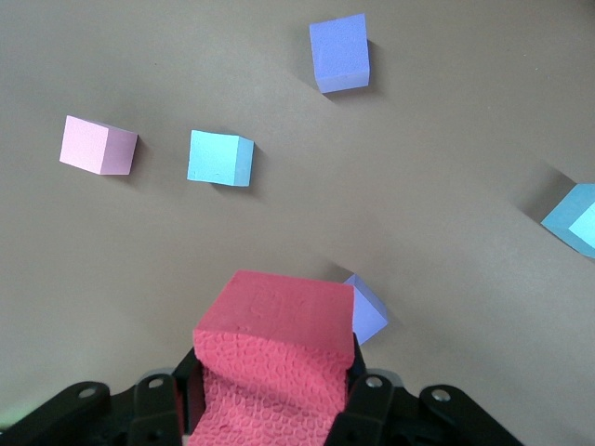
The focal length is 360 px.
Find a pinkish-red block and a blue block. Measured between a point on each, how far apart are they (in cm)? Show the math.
Pinkish-red block: at (273, 339), depth ≈ 13.1 cm
Blue block: at (339, 41), depth ≈ 38.9 cm
Difference in the image plane ≈ 24.9 cm
Depth difference = 38.9 - 13.1 = 25.8 cm
Total distance = √(difference in the image plane² + depth difference²) = √(24.9² + 25.8²) = 35.9 cm
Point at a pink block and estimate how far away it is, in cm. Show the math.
Pixel: (98, 148)
Edges: (91, 171), (103, 123)
Size in pixels = √((103 - 91)² + (171 - 123)²) = 49 px
Real size ≈ 6.2 cm
Depth = focal length · real size / size in pixels = 360 · 6.2 / 49 = 45.6 cm
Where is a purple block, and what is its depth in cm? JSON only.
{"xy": [370, 315], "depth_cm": 42.0}
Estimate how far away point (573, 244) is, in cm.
41.7
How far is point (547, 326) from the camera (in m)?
0.448
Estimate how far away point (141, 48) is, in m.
0.486
